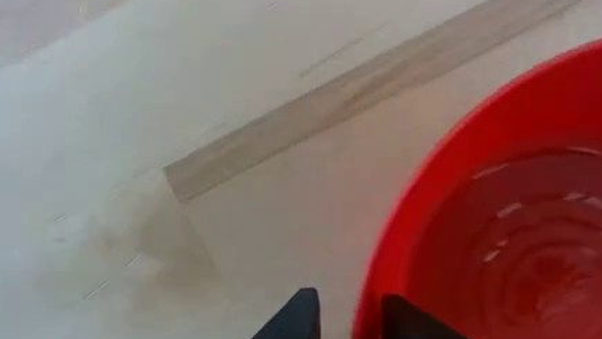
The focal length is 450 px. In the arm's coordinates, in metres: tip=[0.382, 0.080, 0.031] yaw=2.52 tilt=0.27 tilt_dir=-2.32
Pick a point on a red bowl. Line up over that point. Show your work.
Red bowl: at (565, 242)
Spot straight below the gripper: (346, 293)
Error right in the image ≈ 0.061 m
Error up in the image ≈ 0.015 m
Image right, in the arm's axes = (cos(yaw), sin(yaw)) = (cos(2.52), sin(2.52)) = (-0.813, 0.582)
Image up, in the arm's axes = (-sin(yaw), cos(yaw)) = (-0.582, -0.813)
Move = error right × image right + error up × image up = 0.061 × (-0.813, 0.582) + 0.015 × (-0.582, -0.813) = (-0.058, 0.023) m
Target = tip + move = (0.382, 0.080) + (-0.058, 0.023) = (0.324, 0.103) m
Length of the move = √((-0.058)² + 0.023²) = 0.062 m
Already lined up (within 0.02 m)? 0.062 ≥ 0.02, so no
